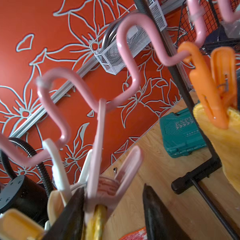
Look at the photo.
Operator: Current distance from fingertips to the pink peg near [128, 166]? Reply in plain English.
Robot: Looks like 0.021 metres.
